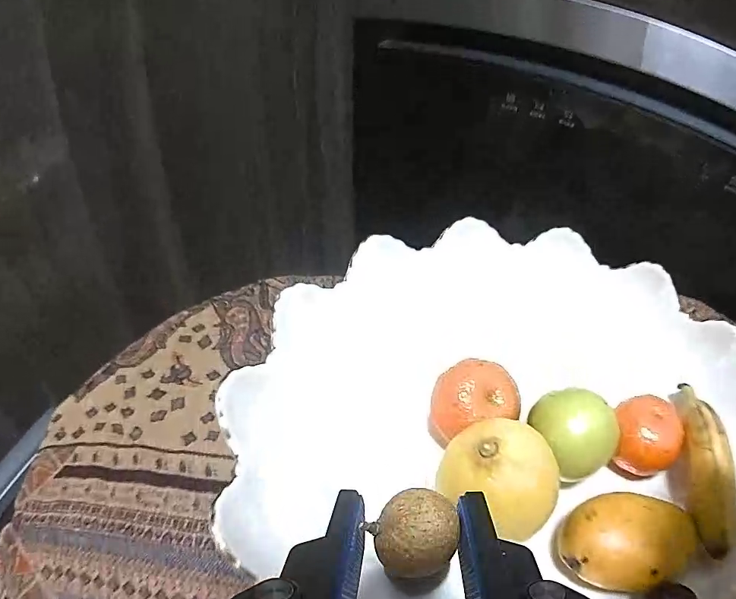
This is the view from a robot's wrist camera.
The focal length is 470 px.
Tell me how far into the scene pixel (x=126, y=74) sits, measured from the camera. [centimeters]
29.4 centimeters
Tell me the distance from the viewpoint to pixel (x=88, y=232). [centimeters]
31.8 centimeters
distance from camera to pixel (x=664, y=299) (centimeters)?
24.7 centimeters
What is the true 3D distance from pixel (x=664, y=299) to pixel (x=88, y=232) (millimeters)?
409 millimeters
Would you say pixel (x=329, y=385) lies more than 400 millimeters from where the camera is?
no
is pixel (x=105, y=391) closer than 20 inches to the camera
yes
